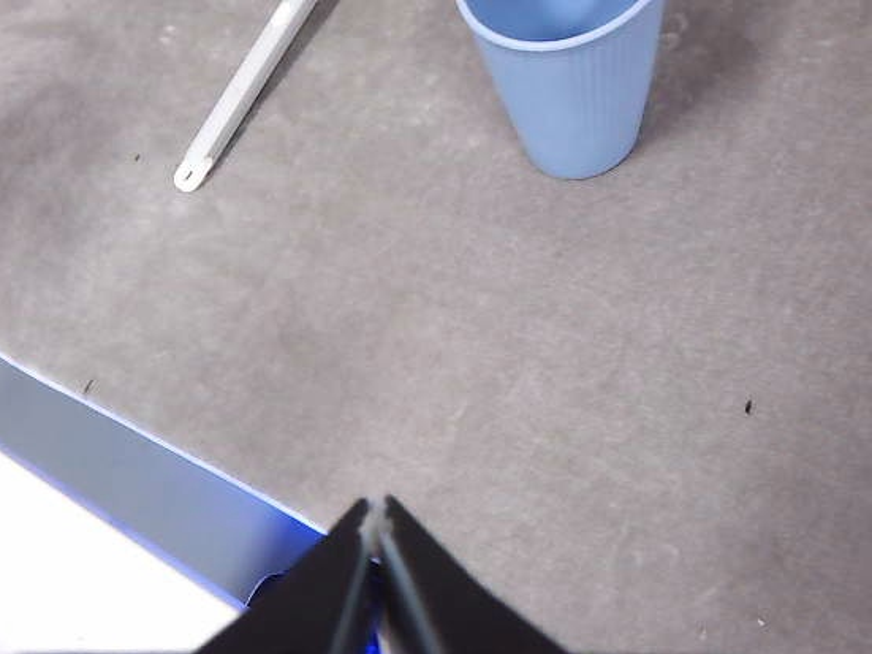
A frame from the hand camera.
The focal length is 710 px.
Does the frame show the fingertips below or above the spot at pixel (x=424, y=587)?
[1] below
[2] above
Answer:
[2]
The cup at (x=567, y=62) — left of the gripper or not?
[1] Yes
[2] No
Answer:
[2]
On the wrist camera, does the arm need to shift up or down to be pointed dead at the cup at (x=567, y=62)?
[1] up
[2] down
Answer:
[1]
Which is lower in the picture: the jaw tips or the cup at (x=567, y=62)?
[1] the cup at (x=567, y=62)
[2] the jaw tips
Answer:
[2]
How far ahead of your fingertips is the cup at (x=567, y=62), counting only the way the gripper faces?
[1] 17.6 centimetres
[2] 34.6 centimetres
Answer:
[1]
